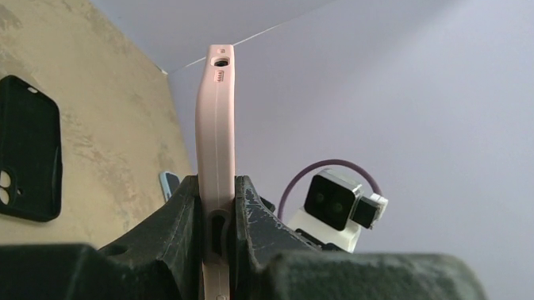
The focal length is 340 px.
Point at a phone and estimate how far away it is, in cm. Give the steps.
Position in the image: (215, 149)
Opposite edges: (198, 178), (234, 178)
Size in pixels = 234 - 198 = 36 px
Physical size ≈ 1.2 cm
Depth = focal length · physical size / size in pixels = 340 · 1.2 / 36 = 11.3 cm
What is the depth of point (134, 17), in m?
0.757
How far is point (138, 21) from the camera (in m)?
0.774
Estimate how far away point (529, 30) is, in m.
0.773
